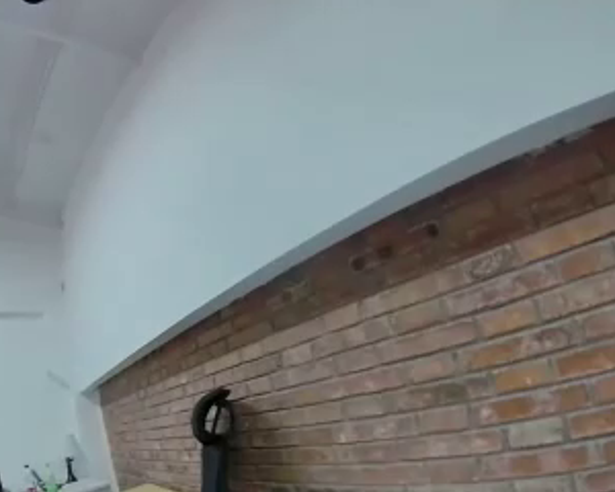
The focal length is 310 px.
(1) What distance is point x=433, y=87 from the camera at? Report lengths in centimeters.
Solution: 67.2 cm
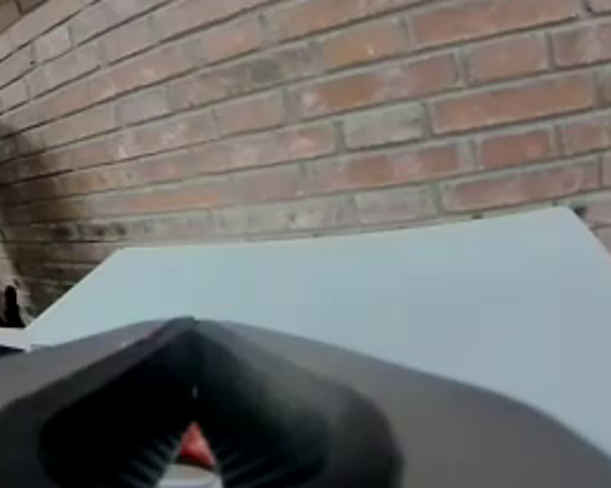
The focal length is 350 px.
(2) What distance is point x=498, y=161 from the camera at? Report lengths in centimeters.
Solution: 47.9 cm
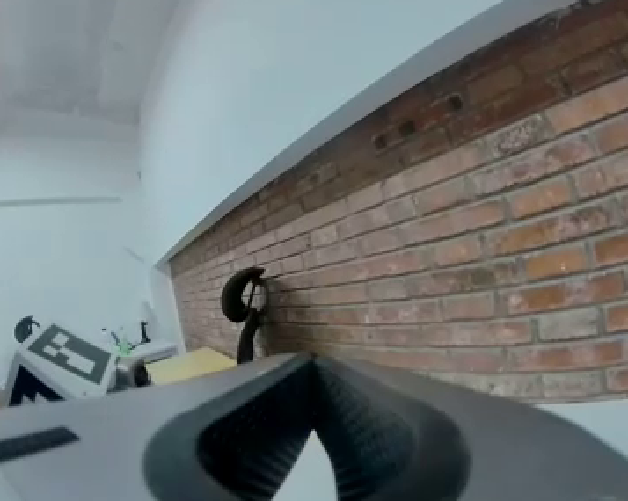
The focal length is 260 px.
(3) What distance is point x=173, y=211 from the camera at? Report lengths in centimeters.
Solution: 145.9 cm
